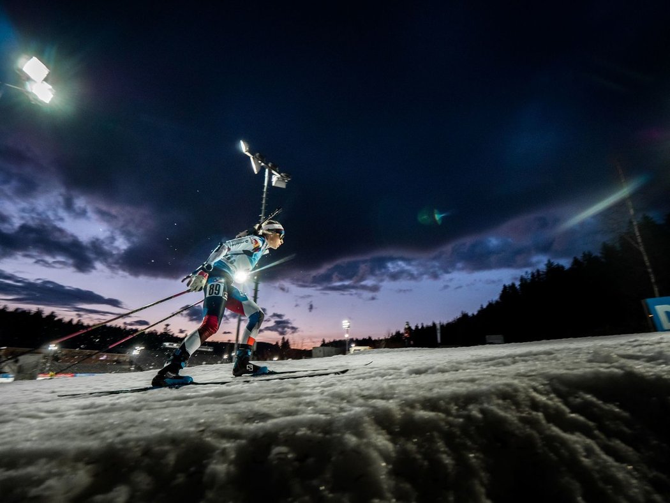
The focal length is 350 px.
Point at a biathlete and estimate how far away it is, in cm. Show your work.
Position in the image: (225, 299)
Edge pixels: (186, 383), (268, 220)
Size in the image = sqrt((268 - 186)**2 + (383 - 220)**2) = 182 px
Real size ~ 142.0 cm
Depth = focal length * real size / size in the image = 350 * 142.0 / 182 = 273.1 cm
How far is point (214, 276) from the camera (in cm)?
267.1
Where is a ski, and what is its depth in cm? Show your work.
Position in the image: (237, 380)
Edge pixels: (60, 394), (348, 370)
Size in the image = sqrt((348 - 60)**2 + (394 - 370)**2) = 289 px
Real size ~ 188.7 cm
Depth = focal length * real size / size in the image = 350 * 188.7 / 289 = 228.5 cm
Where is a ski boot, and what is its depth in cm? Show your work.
Position in the image: (173, 371)
Edge pixels: (161, 387), (187, 352)
Size in the image = sqrt((187 - 161)**2 + (387 - 352)**2) = 44 px
Real size ~ 27.5 cm
Depth = focal length * real size / size in the image = 350 * 27.5 / 44 = 218.8 cm
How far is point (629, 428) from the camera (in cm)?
105.1
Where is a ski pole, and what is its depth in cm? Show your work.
Position in the image: (129, 336)
Edge pixels: (59, 371), (203, 299)
Size in the image = sqrt((203 - 59)**2 + (371 - 299)**2) = 161 px
Real size ~ 141.7 cm
Depth = focal length * real size / size in the image = 350 * 141.7 / 161 = 308.0 cm
